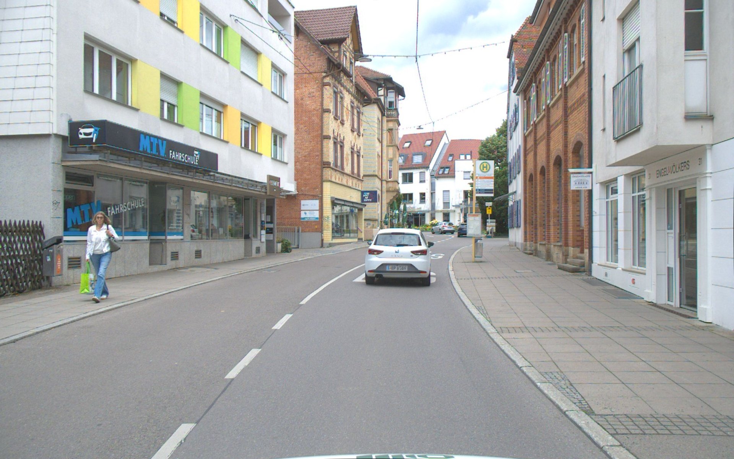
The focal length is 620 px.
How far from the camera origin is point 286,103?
31548 millimetres

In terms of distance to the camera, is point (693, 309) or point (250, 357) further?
point (693, 309)

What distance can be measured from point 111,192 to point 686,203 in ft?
59.2

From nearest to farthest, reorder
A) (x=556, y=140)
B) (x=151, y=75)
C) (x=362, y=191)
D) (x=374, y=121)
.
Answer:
(x=151, y=75)
(x=556, y=140)
(x=362, y=191)
(x=374, y=121)

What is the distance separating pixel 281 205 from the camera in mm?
40261

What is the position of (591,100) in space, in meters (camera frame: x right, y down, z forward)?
(6.09, -3.32, 17.17)

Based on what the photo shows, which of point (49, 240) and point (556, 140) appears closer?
point (49, 240)

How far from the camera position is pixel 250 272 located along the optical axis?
20.2 m

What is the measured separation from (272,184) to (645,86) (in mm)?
18021

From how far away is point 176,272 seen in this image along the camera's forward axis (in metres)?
18.9

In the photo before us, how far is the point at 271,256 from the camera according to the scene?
2774 cm

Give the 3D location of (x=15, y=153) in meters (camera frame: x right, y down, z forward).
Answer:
(-8.55, -1.63, 14.77)

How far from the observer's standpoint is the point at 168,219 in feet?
65.4

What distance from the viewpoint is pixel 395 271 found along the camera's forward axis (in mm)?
15299

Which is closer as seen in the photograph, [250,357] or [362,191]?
[250,357]

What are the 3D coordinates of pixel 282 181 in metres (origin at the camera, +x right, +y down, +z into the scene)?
(-4.51, -2.13, 30.83)

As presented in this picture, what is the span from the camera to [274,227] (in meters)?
32.6

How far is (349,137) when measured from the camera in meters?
45.1

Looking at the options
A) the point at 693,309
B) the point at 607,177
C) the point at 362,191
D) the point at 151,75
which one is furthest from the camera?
the point at 362,191

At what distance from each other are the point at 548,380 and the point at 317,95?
35.2 metres

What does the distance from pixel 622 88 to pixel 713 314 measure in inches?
175

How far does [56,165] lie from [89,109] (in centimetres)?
187

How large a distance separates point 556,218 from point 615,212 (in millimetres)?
7231
